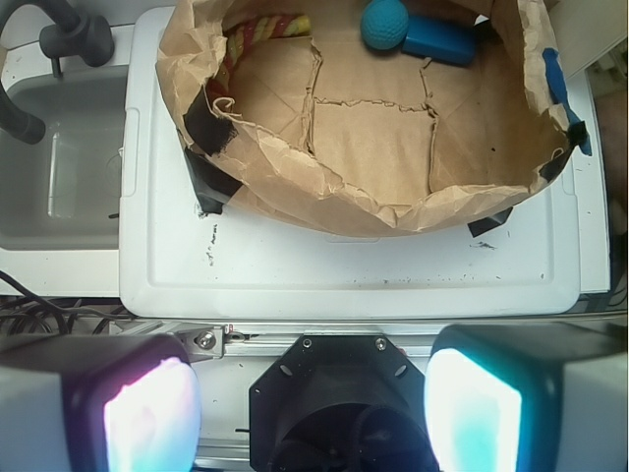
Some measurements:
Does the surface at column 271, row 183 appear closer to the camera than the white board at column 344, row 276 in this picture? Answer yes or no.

yes

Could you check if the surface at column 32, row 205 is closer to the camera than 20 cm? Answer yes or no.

no

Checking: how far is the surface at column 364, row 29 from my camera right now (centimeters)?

27 cm

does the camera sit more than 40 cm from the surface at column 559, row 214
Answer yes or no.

no

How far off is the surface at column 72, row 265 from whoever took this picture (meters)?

0.29 m

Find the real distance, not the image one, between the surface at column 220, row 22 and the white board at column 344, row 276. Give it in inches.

8 in

